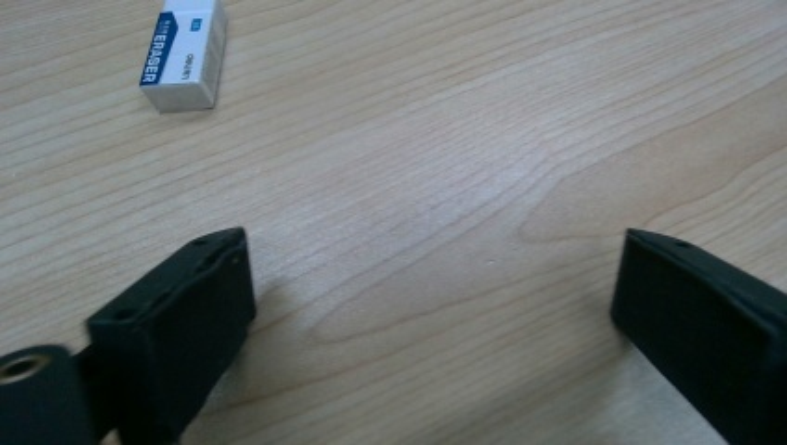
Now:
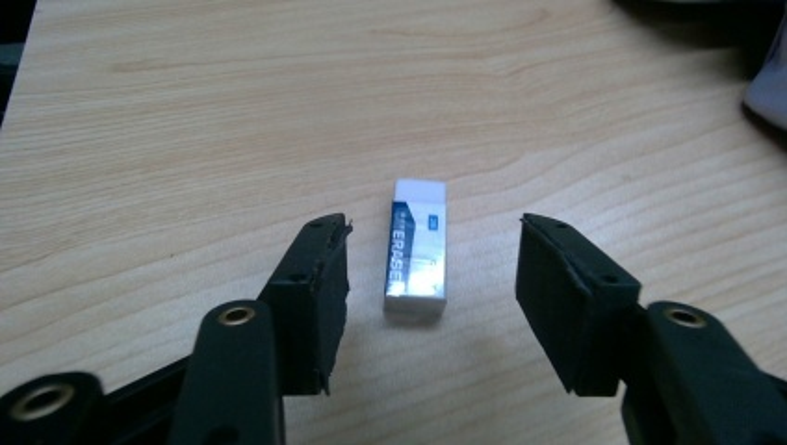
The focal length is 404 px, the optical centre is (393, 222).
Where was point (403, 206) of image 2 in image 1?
[169, 15]
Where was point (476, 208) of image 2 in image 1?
[262, 22]
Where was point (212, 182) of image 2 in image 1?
out of view
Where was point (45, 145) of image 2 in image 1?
out of view
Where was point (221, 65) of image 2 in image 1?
out of view
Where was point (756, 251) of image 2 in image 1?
[534, 25]
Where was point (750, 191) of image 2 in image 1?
out of view
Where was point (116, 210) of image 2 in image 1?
out of view
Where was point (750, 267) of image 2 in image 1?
[525, 39]
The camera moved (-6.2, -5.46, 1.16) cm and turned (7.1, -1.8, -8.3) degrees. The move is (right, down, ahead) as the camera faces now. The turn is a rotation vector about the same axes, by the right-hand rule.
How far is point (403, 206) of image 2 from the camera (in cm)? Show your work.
Same point in image 1: (169, 15)
Lens distortion: small
With the camera's turn undone = (169, 15) rotated by (-7.1, 1.8, 8.3) degrees = (224, 51)
Parallax in x = 224 - 403 = -179 px
Pixels from centre = 224 - 393 = -169 px
Depth = (focal length · move right - pixels from centre · move ahead) / parallax = (404 · (-6.2) - (-169) · 1.16) / (-179) = (-2504.8 - (-196.04)) / (-179) = -2308.76 / (-179) = 12.9 cm
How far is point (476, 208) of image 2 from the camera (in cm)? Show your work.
Same point in image 1: (262, 22)
Lens distortion: small
With the camera's turn undone = (262, 22) rotated by (-7.1, 1.8, 8.3) degrees = (307, 68)
Parallax in x = 307 - 476 = -169 px
Pixels from centre = 307 - 393 = -86 px
Depth = (focal length · move right - pixels from centre · move ahead) / parallax = (404 · (-6.2) - (-86) · 1.16) / (-169) = (-2504.8 - (-99.76)) / (-169) = -2405.04 / (-169) = 14.2 cm
